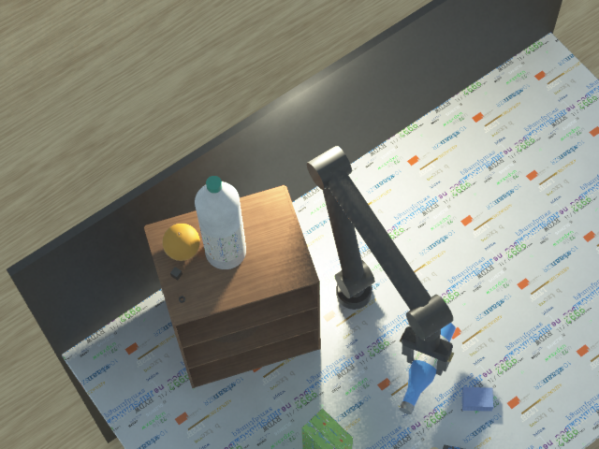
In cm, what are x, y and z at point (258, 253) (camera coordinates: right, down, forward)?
(-8.7, 6.3, 259.7)

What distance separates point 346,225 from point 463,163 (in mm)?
556

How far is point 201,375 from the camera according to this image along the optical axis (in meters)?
2.905

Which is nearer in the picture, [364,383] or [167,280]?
[167,280]

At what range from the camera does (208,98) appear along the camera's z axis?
4.141 meters

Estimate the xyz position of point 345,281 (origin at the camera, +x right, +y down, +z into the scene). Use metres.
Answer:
(0.110, 0.134, 2.877)

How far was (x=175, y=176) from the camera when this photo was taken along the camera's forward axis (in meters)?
2.614

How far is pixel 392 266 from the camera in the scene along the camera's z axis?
99.43 inches

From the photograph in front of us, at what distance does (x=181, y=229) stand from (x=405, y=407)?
652mm

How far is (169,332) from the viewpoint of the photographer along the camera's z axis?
2.961m

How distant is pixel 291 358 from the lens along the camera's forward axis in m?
2.925

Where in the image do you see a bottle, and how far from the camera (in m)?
(221, 224), 2.386 m

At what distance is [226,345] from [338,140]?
23.21 inches

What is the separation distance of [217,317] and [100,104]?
166.0 centimetres

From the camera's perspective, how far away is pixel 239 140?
8.767ft

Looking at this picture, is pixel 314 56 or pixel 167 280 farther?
pixel 314 56

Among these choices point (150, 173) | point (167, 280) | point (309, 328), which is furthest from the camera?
point (150, 173)

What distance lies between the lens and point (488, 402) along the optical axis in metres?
2.835
